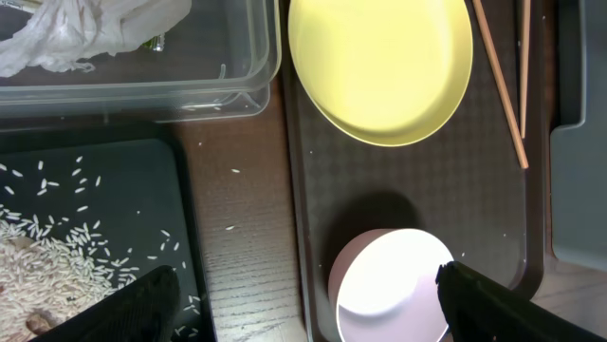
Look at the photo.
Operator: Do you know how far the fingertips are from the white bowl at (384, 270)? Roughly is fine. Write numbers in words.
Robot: two hundred ten millimetres
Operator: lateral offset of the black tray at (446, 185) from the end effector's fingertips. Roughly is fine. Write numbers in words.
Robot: one hundred forty-seven millimetres to the right
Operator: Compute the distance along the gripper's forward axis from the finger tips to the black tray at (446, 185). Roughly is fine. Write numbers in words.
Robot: two hundred thirteen millimetres
